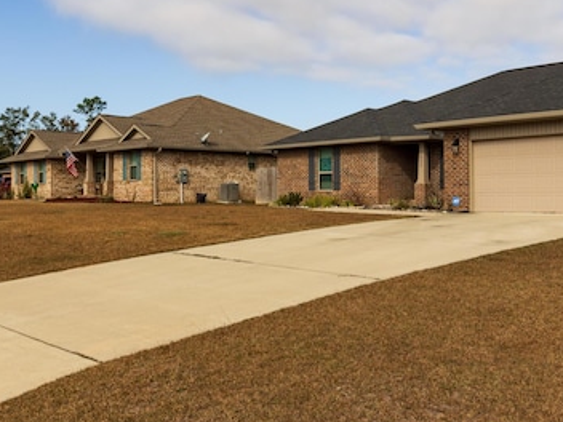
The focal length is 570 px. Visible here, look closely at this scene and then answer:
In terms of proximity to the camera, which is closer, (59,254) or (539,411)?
(539,411)

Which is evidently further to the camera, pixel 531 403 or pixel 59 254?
pixel 59 254

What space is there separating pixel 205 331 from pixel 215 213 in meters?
14.6

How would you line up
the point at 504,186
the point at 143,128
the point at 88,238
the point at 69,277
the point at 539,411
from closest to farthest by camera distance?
the point at 539,411 → the point at 69,277 → the point at 88,238 → the point at 504,186 → the point at 143,128

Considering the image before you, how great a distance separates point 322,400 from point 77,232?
11814 millimetres

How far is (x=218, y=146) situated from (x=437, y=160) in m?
12.9

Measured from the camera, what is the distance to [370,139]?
2163cm

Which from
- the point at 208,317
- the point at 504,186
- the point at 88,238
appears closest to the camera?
the point at 208,317

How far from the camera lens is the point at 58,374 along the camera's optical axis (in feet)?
15.4

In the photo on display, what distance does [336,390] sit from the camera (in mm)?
3957

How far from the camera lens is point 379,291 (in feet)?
22.5

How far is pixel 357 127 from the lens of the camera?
923 inches

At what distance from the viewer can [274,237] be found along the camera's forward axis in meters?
12.8

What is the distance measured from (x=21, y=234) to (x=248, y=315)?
33.2 ft

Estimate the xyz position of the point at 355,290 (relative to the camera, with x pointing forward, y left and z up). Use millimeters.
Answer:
(7056, -919, -963)

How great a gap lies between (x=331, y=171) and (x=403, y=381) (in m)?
19.9

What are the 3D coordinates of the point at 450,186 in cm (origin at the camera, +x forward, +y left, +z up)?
(1786, -536, 80)

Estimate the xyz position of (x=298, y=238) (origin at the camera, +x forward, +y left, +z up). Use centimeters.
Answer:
(1228, -37, -59)

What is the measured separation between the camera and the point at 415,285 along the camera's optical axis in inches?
279

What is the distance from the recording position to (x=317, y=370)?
436 centimetres

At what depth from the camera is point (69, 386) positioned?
14.3ft

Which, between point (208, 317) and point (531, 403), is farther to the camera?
point (208, 317)

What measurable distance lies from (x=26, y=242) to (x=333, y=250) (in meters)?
6.96
